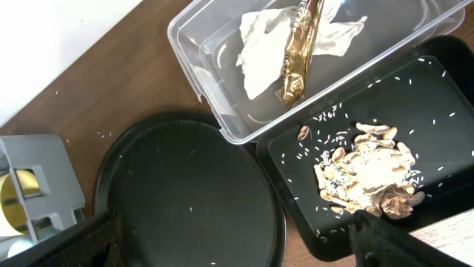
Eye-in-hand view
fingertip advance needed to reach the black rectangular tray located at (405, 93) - 23.7 cm
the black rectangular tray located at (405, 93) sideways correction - right: 22.3 cm
